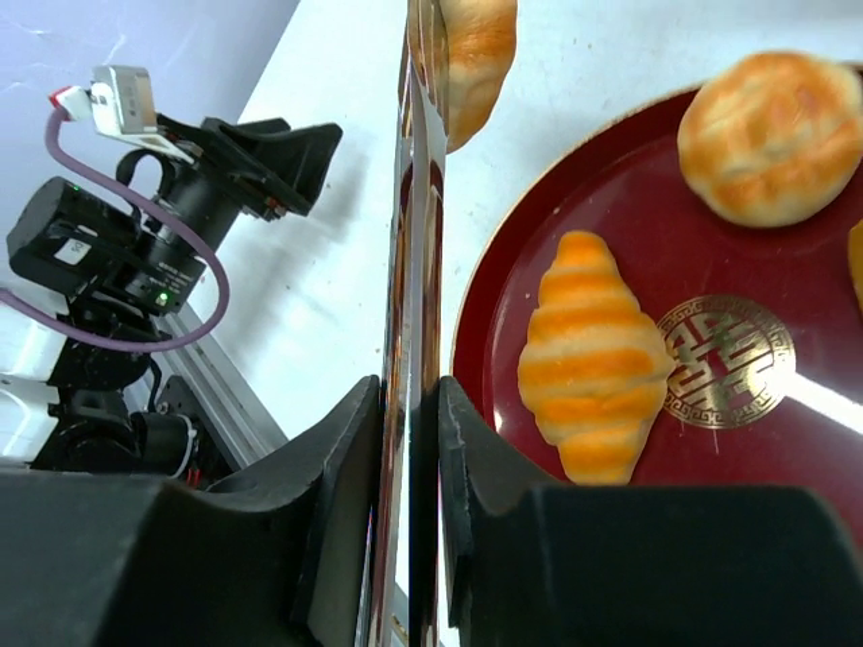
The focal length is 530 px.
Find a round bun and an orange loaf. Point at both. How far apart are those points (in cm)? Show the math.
Round bun: pixel (771, 131), depth ≈ 23.2 cm
Orange loaf: pixel (595, 363), depth ≈ 26.0 cm
Offset across the image ≈ 12.7 cm
Depth offset = 26.0 − 23.2 = 2.8 cm
Straight-line distance = √(offset across the image² + depth offset²) = √(12.7² + 2.8²) = 13.0 cm
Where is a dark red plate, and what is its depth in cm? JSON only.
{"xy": [757, 306], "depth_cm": 26.6}
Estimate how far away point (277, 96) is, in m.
0.637
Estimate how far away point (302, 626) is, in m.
0.070
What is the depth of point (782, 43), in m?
0.294
